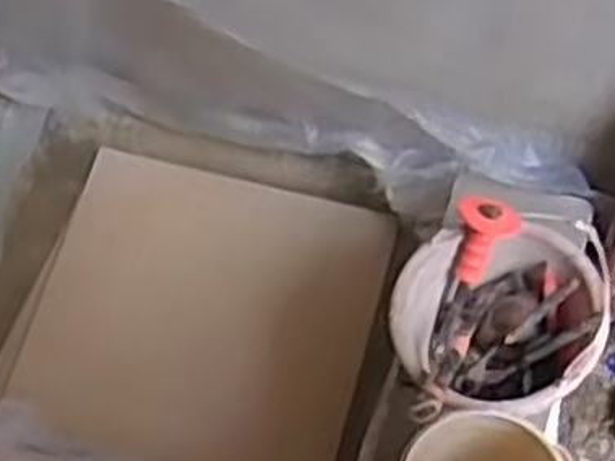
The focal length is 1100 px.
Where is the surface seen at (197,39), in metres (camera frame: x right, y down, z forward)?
(-0.150, -0.259, 1.534)

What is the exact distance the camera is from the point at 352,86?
148.1 centimetres

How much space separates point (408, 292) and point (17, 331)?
0.81 meters

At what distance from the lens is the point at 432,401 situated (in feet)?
4.09

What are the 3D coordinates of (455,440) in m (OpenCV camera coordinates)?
(0.191, 0.272, 1.397)

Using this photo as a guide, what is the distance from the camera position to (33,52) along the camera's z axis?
65.97 inches

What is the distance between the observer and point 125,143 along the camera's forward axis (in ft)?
6.29

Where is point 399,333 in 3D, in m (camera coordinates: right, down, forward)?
(0.115, 0.128, 1.345)

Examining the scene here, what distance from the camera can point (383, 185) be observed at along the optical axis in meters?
1.76

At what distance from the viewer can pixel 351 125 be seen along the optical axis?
5.594 feet

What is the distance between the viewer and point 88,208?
6.386ft

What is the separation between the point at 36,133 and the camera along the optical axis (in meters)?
1.81

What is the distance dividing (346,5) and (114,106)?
55.8 cm

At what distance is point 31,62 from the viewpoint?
1685 millimetres

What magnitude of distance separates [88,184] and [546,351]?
0.93 metres

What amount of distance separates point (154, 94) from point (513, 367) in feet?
2.49
